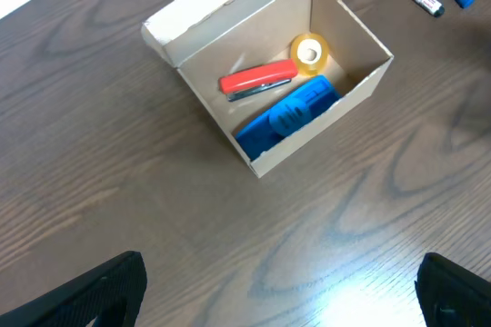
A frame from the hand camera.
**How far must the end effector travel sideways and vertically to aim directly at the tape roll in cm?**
Right: 4.2 centimeters; up: 3.5 centimeters

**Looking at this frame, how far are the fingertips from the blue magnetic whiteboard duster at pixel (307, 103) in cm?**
30.4 centimeters

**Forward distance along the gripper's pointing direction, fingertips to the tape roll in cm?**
36.3 centimeters

